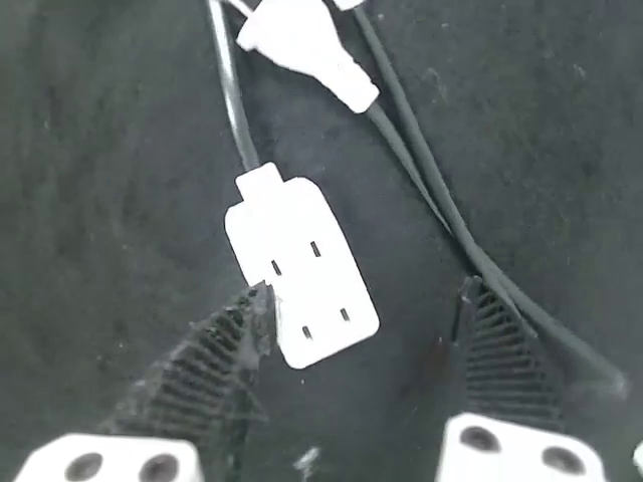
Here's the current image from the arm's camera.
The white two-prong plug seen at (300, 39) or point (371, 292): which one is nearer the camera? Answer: The white two-prong plug seen at (300, 39).
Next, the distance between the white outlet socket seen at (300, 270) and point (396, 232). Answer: I'd say 0.043 meters.
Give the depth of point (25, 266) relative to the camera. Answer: 0.132 meters or so.
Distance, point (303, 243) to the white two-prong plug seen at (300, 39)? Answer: 0.054 meters or so.
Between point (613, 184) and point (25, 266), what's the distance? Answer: Close to 0.191 meters.
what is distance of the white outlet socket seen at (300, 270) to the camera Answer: I'd estimate 0.121 meters.
